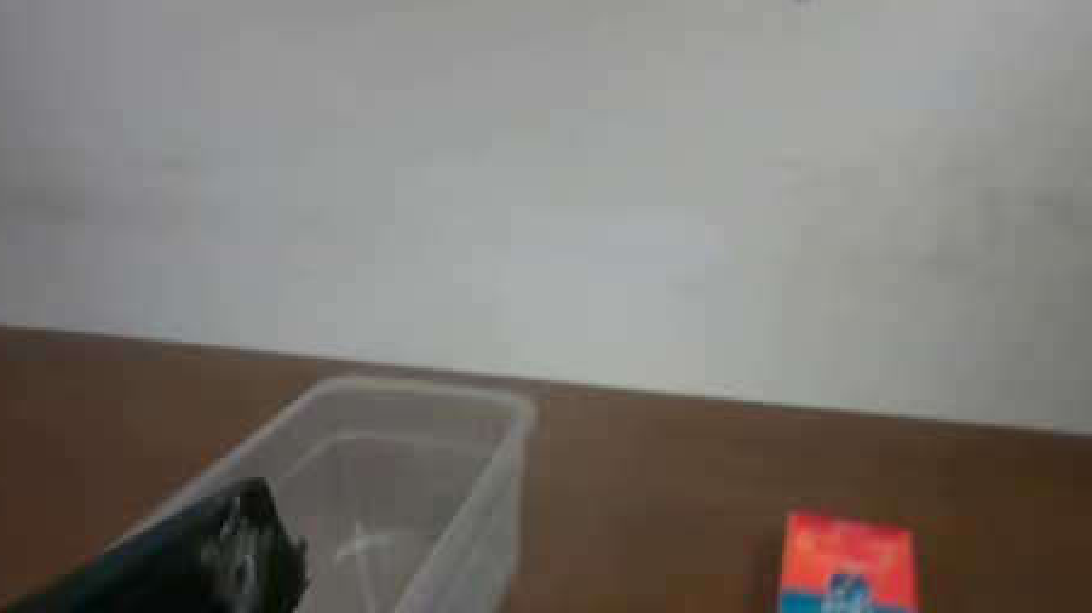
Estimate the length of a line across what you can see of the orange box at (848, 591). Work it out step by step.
True size ≈ 6.7 cm
Opposite edges: (780, 591), (914, 591)
Apparent size = 914 − 780 = 134 px
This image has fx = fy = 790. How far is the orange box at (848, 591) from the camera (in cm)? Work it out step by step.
Depth = focal length × true size ÷ apparent size = 790 × 6.7 ÷ 134 = 39.5 cm
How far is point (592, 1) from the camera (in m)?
0.588
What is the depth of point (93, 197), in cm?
70.6
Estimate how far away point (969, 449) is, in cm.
59.9
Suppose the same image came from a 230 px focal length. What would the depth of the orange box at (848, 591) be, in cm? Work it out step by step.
Depth = focal length × true size ÷ apparent size = 230 × 6.7 ÷ 134 = 11.5 cm
